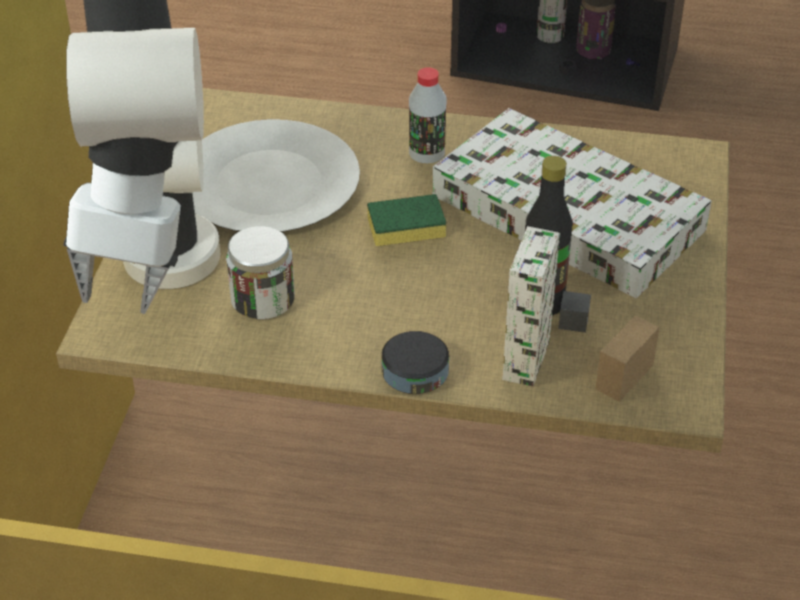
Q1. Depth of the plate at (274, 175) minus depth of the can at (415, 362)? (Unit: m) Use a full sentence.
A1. The depth of the plate at (274, 175) minus the depth of the can at (415, 362) comes out to 0.33 m.

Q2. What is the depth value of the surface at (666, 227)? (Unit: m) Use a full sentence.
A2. As far as I can tell, the surface at (666, 227) is 1.98 m from the camera.

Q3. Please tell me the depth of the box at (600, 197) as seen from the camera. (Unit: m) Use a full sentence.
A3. The distance from the camera to the box at (600, 197) is 2.02 m.

